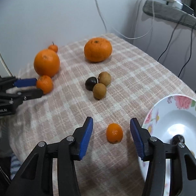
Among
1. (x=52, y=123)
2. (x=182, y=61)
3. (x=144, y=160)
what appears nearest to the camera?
(x=144, y=160)

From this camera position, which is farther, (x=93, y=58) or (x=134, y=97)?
(x=93, y=58)

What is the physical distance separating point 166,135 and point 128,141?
2.49 inches

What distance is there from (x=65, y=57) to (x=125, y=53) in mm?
178

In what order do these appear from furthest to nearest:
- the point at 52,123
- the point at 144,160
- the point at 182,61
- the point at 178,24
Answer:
1. the point at 182,61
2. the point at 178,24
3. the point at 52,123
4. the point at 144,160

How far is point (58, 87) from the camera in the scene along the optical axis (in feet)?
0.656

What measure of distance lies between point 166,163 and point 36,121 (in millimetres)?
230

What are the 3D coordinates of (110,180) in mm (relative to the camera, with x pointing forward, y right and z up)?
(101, 13, -113)

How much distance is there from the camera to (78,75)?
21.8 cm

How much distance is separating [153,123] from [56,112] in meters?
0.159

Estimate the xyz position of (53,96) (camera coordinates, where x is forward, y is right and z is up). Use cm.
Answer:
(18.7, -9.0, 0.2)

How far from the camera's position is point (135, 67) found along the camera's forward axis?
22.3 centimetres

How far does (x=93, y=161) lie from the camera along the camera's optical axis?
0.119 m

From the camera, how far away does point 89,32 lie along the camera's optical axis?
0.338m

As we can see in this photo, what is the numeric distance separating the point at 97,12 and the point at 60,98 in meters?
0.349

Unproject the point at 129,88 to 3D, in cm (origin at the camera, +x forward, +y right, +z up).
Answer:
(19.0, 6.2, 1.8)

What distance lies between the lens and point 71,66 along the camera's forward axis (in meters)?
0.237

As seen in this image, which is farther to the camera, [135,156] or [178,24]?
[178,24]

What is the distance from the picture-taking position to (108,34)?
35.2cm

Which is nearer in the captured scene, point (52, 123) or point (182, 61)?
point (52, 123)

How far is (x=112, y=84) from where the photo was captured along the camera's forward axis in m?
0.198

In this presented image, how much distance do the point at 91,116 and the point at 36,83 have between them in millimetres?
132

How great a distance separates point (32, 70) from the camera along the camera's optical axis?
24.6cm
